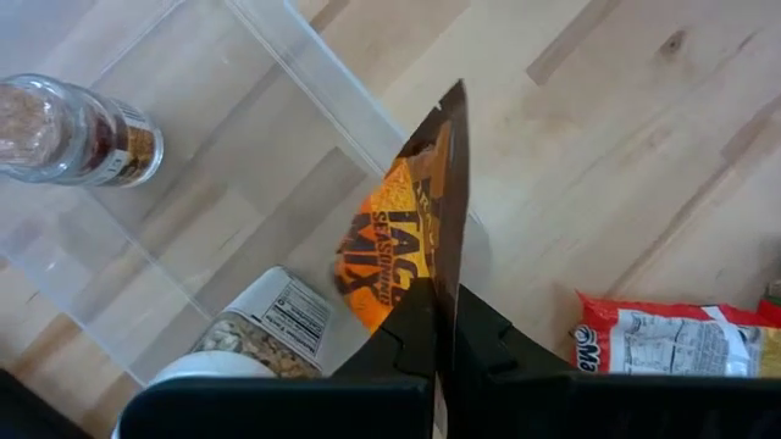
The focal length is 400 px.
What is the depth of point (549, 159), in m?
0.210
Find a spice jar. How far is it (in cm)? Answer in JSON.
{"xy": [79, 139], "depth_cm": 14.3}
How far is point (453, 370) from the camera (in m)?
0.079
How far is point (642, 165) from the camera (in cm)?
21.3
